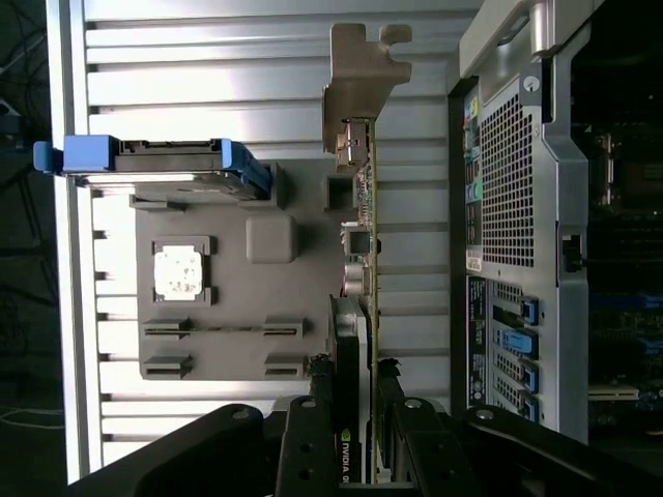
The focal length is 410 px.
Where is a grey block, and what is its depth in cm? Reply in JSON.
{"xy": [270, 232], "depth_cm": 24.1}
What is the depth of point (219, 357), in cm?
38.4
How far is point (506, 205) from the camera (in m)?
0.283
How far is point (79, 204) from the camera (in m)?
0.390
